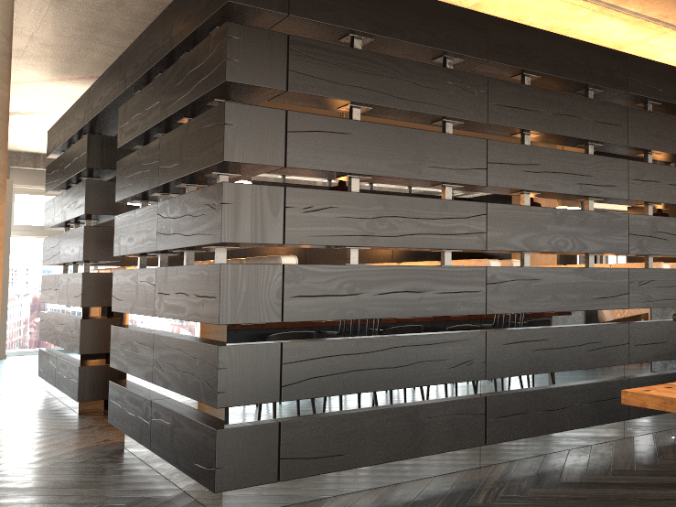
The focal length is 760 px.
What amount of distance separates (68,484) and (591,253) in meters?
3.30

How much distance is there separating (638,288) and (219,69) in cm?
302

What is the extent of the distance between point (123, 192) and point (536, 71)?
9.70 feet

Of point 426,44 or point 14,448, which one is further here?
point 14,448

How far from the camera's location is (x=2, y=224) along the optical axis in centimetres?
618

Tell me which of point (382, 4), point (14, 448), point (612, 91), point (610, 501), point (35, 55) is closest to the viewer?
point (610, 501)

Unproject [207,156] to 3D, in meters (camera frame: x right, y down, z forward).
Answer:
(-0.61, -0.48, 4.18)

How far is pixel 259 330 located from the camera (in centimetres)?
404

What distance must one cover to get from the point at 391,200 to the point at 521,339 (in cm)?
121

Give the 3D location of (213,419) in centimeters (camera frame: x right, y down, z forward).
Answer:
(-56, 81, 412)

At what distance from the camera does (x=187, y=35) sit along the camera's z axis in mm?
4586

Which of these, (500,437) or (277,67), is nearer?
(277,67)

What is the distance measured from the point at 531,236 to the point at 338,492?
1.85 m

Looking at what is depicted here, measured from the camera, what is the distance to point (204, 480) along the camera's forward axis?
403 centimetres

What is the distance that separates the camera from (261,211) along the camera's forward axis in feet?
13.1

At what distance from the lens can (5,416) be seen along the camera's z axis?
754cm

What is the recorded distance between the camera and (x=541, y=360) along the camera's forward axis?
468 cm

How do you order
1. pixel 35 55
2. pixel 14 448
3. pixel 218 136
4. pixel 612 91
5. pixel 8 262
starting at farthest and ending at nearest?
pixel 8 262, pixel 35 55, pixel 14 448, pixel 612 91, pixel 218 136

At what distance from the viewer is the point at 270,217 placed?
402 centimetres

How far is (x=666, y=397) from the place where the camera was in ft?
6.33

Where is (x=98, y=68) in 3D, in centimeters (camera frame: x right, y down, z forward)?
(-211, -173, 806)

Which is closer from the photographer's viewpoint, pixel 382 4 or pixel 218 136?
pixel 218 136

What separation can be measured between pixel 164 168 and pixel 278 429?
1.78m
